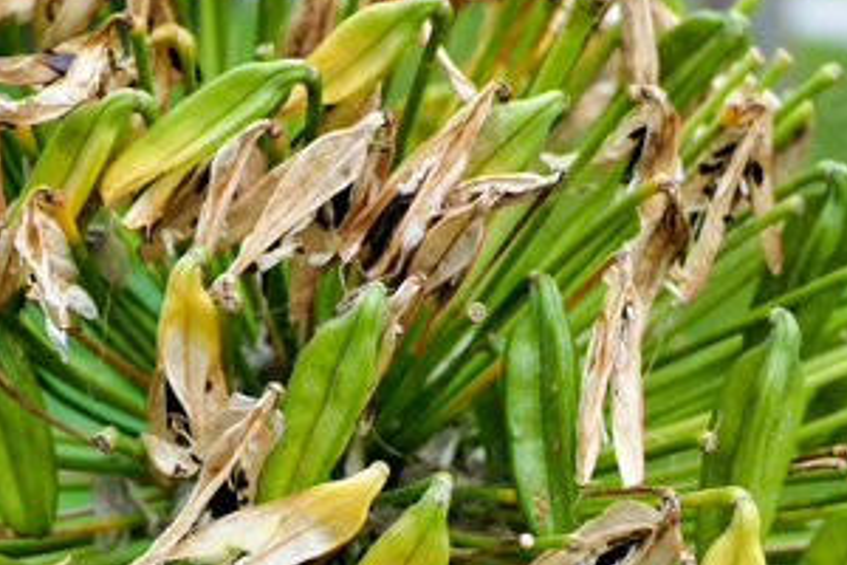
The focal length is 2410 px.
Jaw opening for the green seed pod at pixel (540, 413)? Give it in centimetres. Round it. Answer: about 1 centimetre
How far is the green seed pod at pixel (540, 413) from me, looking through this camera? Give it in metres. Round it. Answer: about 0.35 metres
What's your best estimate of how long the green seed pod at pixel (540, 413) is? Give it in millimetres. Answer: about 38 millimetres
